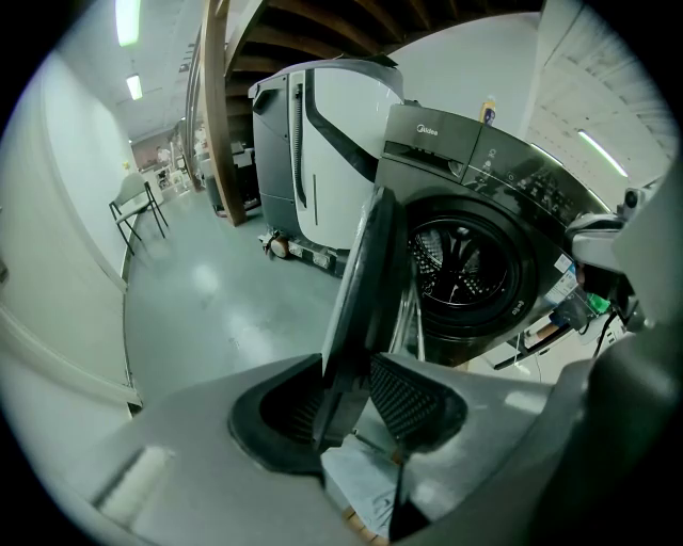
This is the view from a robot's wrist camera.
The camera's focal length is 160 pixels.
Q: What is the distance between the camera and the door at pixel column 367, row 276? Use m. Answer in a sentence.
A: Relative to the camera, the door at pixel column 367, row 276 sits at a depth of 0.102m.
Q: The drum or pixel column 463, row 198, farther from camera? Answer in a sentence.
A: Between the drum and pixel column 463, row 198, the greater distance from the camera belongs to the drum.
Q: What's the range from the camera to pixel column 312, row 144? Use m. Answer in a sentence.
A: Seen from the camera, pixel column 312, row 144 lies at a depth of 0.517m.
